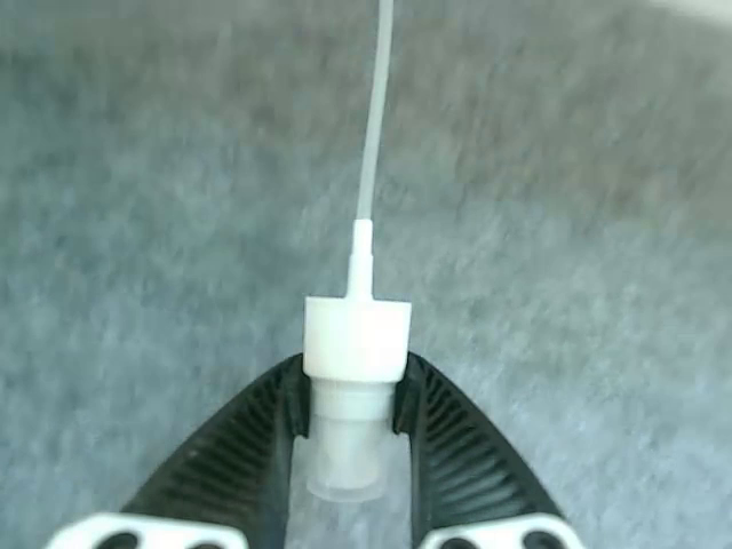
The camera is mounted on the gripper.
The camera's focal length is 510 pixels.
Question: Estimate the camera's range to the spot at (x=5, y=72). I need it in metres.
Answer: Maybe 0.170 m.

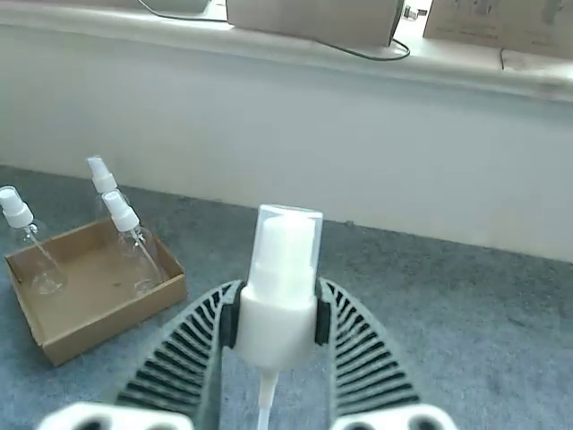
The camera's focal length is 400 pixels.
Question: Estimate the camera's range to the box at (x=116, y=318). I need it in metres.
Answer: Maybe 0.421 m.

